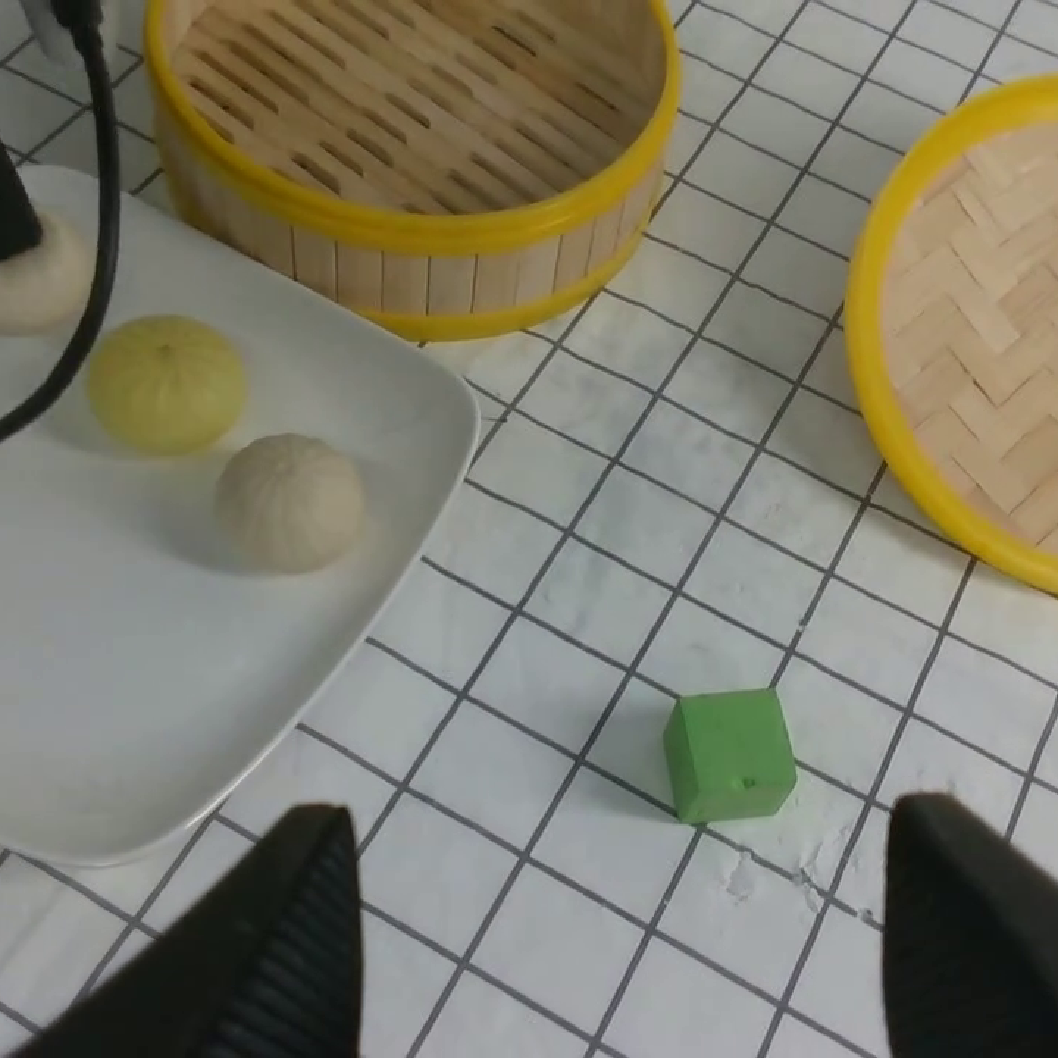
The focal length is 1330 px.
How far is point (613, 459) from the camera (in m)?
0.542
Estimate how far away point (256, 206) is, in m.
0.521
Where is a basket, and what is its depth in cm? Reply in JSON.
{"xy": [415, 141], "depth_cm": 58.6}
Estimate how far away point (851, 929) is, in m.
0.450
